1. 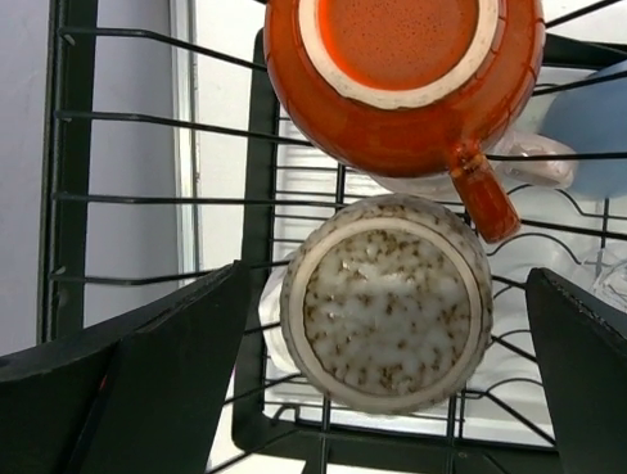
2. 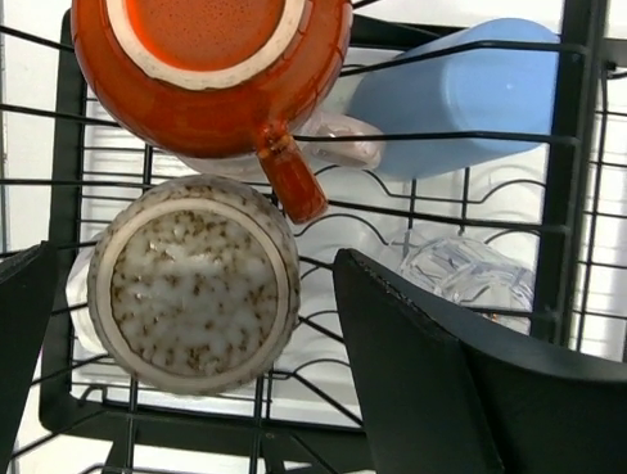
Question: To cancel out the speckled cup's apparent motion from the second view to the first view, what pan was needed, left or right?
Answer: Right

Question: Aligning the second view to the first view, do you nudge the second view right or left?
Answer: Right

